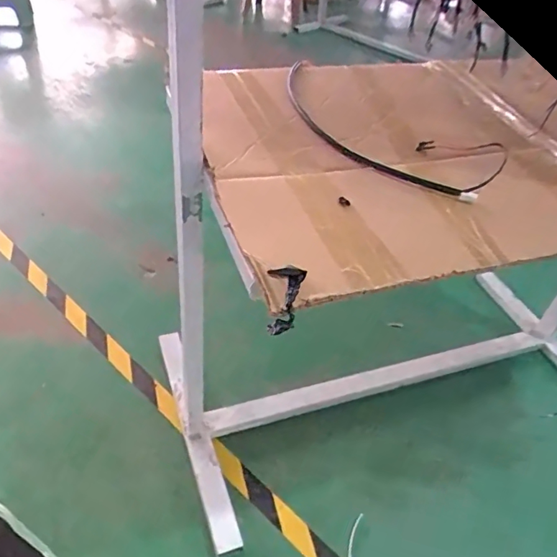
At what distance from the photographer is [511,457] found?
959mm

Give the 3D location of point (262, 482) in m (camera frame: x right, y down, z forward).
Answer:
(-0.031, 0.388, 0.946)

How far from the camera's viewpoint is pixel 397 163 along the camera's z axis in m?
0.61

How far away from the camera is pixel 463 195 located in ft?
1.85

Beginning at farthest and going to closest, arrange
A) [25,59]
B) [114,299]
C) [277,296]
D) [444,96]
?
[25,59] > [114,299] > [444,96] > [277,296]

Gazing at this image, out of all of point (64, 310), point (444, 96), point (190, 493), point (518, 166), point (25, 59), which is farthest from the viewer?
point (25, 59)

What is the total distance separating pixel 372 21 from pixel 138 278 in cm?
135.7

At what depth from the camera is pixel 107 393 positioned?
3.351 feet

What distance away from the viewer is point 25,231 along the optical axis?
1589 mm

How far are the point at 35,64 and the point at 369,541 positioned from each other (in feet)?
6.99

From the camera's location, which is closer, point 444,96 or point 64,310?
point 444,96

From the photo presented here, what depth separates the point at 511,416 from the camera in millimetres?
981

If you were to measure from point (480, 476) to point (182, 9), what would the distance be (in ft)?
3.07

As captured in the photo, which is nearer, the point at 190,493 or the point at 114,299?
the point at 190,493

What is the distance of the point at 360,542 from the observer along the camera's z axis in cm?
93.4

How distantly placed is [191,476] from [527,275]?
1.00 meters

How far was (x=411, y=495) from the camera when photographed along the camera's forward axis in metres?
0.95

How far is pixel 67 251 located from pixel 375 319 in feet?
3.23

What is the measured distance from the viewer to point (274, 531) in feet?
2.91

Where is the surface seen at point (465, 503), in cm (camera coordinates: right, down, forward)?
(35.7, 42.9, 94.4)

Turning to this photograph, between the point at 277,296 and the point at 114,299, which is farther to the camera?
the point at 114,299

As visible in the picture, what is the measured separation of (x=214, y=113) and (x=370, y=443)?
2.302 feet

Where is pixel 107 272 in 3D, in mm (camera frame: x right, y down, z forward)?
(-514, -18, 1493)
